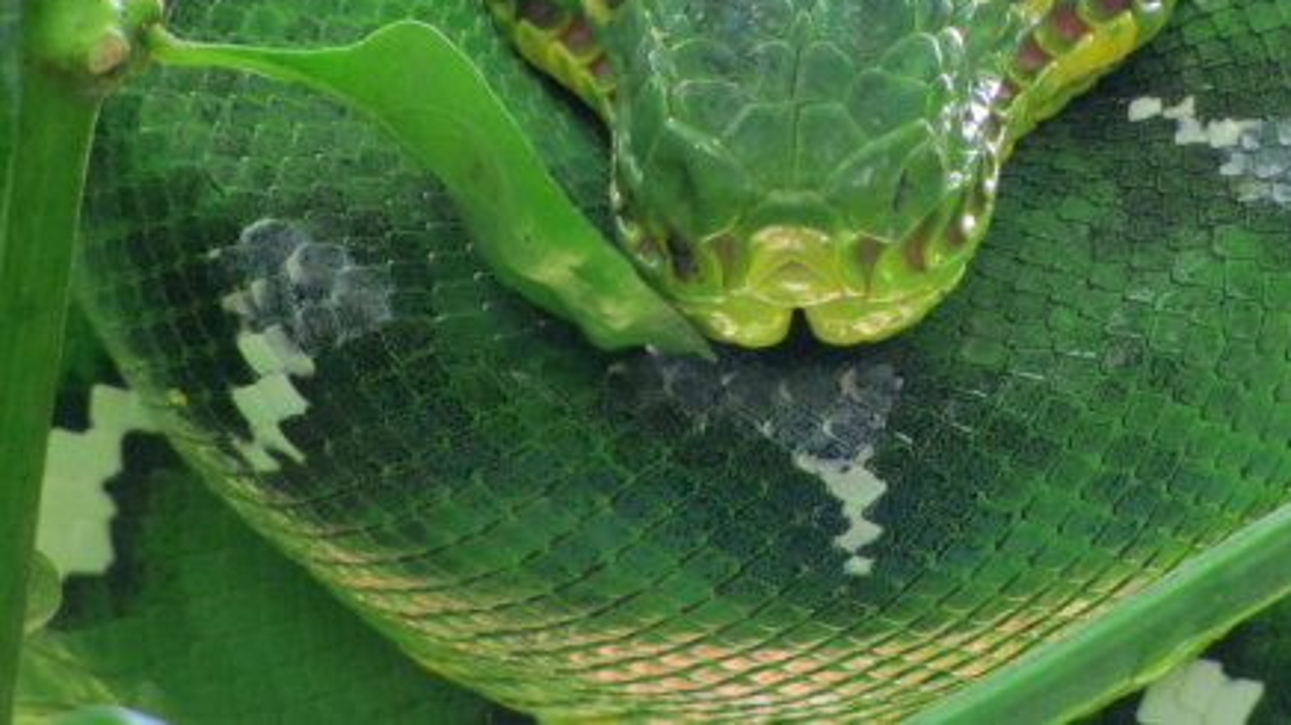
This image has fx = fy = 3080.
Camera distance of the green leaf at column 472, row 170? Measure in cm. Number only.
21.2
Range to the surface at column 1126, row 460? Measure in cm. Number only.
24.6
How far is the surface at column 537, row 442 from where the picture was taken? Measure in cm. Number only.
23.9
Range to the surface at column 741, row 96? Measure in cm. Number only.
23.0
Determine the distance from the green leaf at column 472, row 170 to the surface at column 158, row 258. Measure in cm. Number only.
4.8
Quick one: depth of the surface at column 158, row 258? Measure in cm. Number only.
24.8
